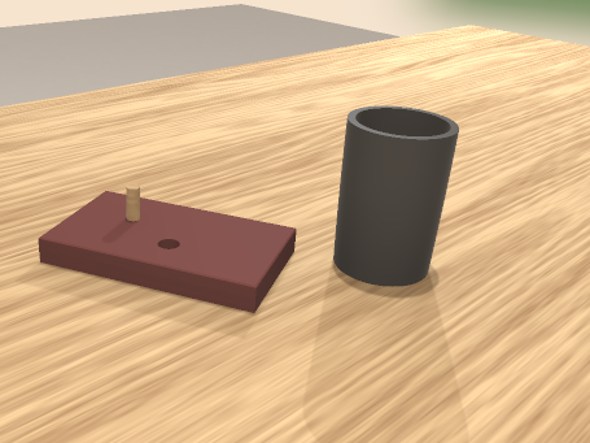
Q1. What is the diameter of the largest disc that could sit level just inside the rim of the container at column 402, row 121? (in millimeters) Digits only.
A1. 32

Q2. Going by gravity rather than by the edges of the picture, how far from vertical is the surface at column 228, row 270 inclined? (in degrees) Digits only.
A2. 90

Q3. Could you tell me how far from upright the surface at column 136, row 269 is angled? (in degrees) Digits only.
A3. 0

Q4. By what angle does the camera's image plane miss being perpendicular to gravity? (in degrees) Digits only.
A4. 65

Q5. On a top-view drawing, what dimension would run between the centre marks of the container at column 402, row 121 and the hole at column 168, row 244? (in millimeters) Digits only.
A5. 80

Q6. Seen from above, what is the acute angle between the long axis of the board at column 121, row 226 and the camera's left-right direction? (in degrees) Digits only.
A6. 16

